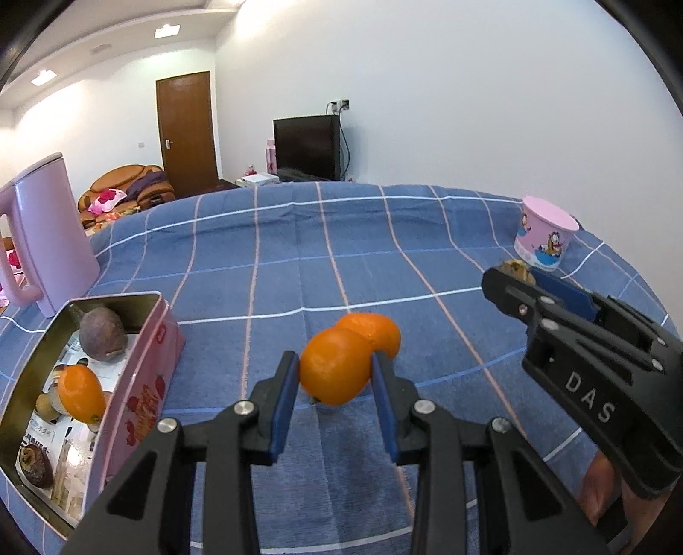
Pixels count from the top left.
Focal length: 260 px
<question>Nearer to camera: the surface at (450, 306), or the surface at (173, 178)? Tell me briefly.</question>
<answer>The closer one is the surface at (450, 306).</answer>
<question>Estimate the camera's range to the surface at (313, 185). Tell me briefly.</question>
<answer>Roughly 35.1 centimeters.</answer>
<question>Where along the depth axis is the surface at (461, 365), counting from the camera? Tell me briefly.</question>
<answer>Looks like 17.8 centimeters.</answer>
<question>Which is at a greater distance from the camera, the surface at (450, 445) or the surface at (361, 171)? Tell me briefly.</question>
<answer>My answer is the surface at (361, 171).</answer>
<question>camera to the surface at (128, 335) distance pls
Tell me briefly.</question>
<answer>I'd say 19.3 centimeters.</answer>
